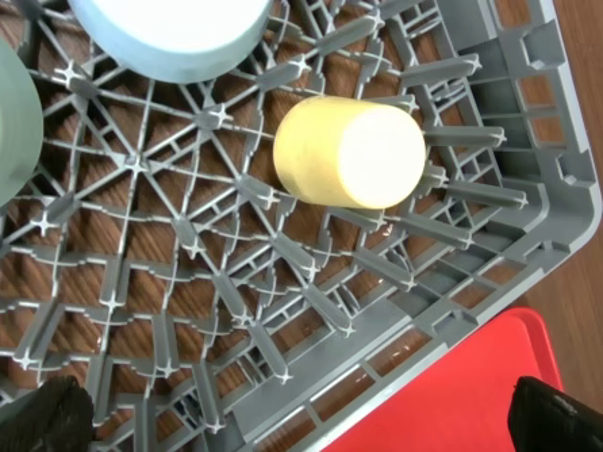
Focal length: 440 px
Counting only the direction the gripper points, the red serving tray at (430, 440) is ahead of the jaw tips by 25.3 cm.
From the hand camera's perspective, the red serving tray at (430, 440) is offset from the gripper centerline by 31.7 cm down.
From the hand's current position, the red serving tray at (430, 440) is to the right.
